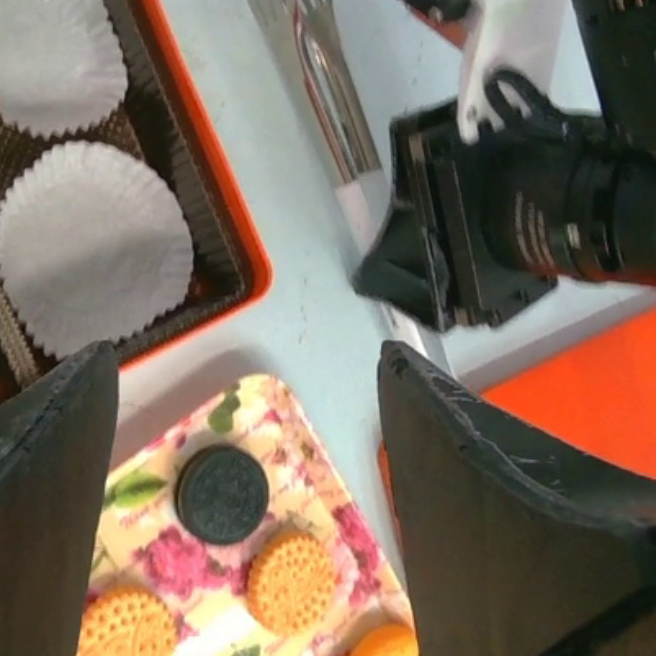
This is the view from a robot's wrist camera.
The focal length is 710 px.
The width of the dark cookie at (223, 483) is 5 centimetres.
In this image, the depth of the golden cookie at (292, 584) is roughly 34 centimetres.
